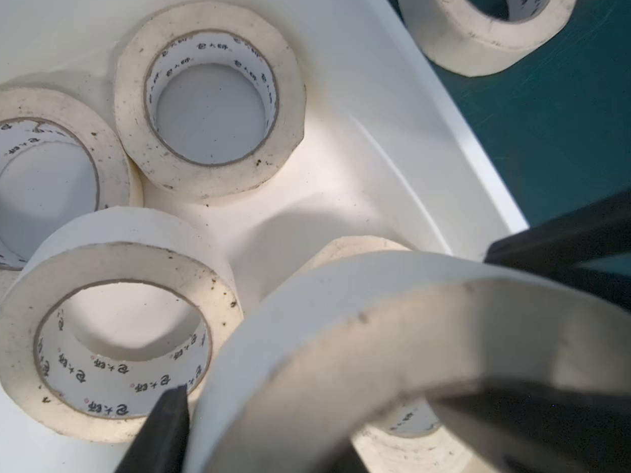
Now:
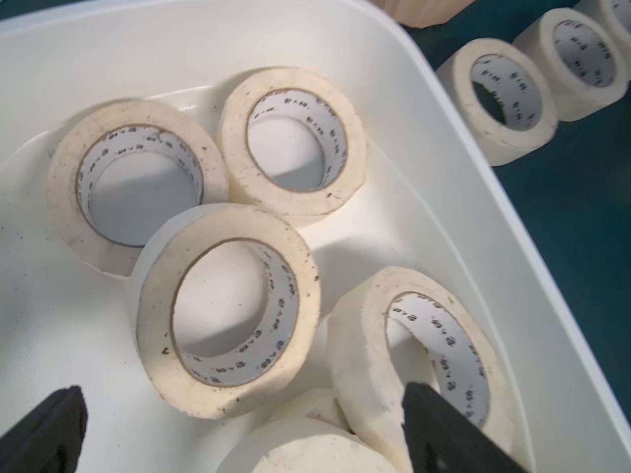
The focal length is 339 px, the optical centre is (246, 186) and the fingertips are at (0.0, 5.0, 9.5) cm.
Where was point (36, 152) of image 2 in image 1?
out of view
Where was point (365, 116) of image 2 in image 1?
[302, 47]
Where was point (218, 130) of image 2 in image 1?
[112, 106]
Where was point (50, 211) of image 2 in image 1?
out of view
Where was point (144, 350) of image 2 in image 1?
[20, 401]
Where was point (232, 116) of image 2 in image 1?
[125, 85]
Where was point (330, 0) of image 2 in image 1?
out of view
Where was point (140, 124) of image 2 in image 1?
[11, 119]
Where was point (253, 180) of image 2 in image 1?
[160, 163]
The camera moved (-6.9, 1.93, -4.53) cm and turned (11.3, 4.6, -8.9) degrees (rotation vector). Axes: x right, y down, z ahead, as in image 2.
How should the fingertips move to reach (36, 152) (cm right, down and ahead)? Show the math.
Match in image 1: out of view, so can't triangulate
Estimated depth ≈ 23.3 cm
Right of the camera ≈ -14.5 cm
Down from the camera ≈ -2.2 cm
Offset = (right, down, depth) − fingertips = (-14.5, -2.2, 23.3) − (0.0, 5.0, 9.5) = (-14.5, -7.2, 13.8) cm
Between the fingers? no
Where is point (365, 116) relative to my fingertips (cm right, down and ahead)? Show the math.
Match in image 1: (302, 47)
Lens distortion: small
Corrected for the turn = (302, 47) rotated by (-11.3, -4.6, 8.9) degrees = (286, 128)
Shift in x = 286 − 365 = -79 px
Pixels from centre = 286 − 246 = 40 px
Depth = (focal length × move right − pixels from centre × move ahead) / shift = (339 × (-6.9) − 40 × (-4.53)) / (-79) = (-2339.1 − (-181.2)) / (-79) = -2157.9 / (-79) = 27.3 cm
Right of the camera ≈ 9.6 cm
Down from the camera ≈ -5.3 cm
Offset = (right, down, depth) − fingertips = (9.6, -5.3, 27.3) − (0.0, 5.0, 9.5) = (9.6, -10.3, 17.8) cm
Between the fingers? no
